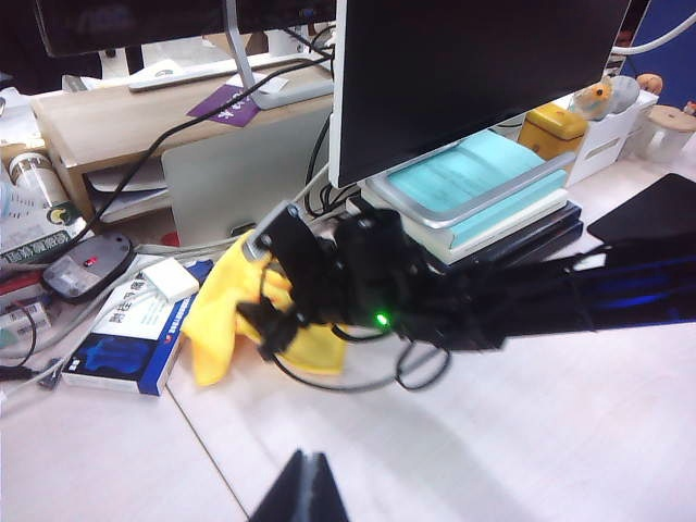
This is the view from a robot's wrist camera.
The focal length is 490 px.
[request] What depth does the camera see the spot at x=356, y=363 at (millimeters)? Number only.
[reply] 557
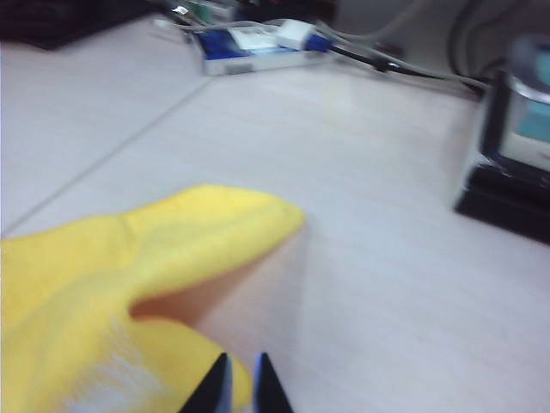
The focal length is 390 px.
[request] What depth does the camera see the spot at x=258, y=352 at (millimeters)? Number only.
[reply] 256
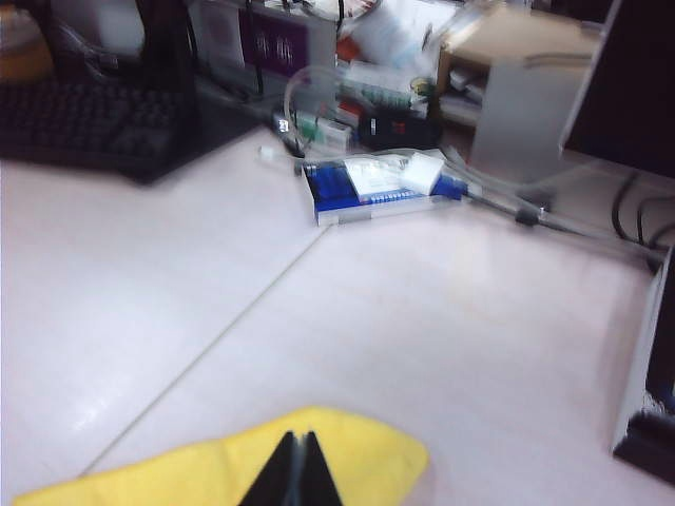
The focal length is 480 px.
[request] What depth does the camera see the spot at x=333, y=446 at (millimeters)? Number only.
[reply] 346
